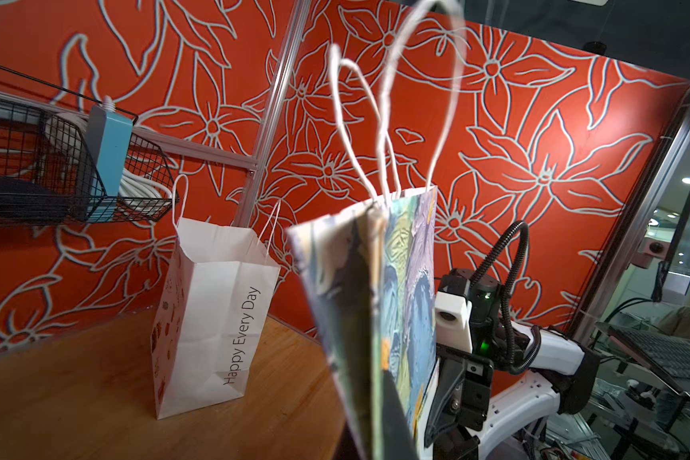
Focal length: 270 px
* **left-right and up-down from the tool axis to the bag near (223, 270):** 25.3 centimeters to the left / 16.7 centimeters down
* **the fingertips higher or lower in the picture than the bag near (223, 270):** lower
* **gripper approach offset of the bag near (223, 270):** 30.9 centimeters
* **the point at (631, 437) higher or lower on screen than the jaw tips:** lower
